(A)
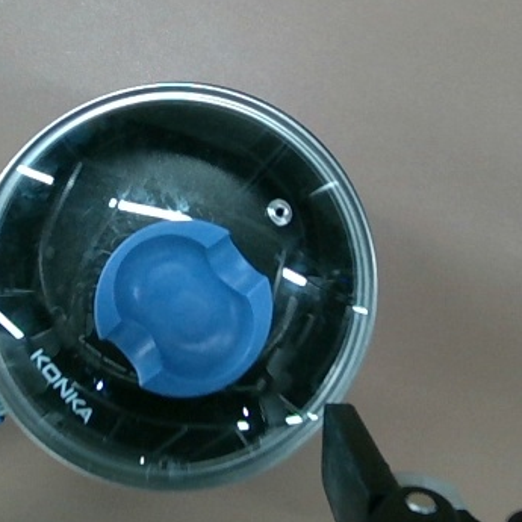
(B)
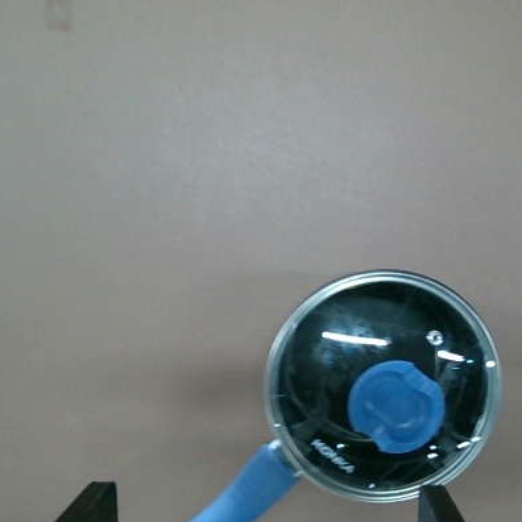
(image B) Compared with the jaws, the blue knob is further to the right in the image.
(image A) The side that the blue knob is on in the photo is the left.
